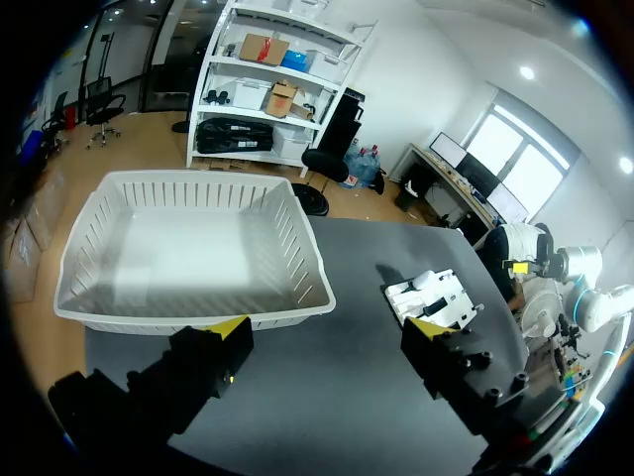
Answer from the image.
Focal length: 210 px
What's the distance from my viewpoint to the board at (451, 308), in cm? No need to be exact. The depth is 41 centimetres.
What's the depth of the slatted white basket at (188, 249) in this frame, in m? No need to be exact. Roughly 0.26 metres.
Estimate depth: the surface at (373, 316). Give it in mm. Approximately 321 millimetres.
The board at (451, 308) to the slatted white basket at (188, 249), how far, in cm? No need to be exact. Straight line: 54 centimetres.
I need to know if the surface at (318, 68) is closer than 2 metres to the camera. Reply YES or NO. YES
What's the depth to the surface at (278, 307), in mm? Roughly 266 millimetres from the viewpoint.
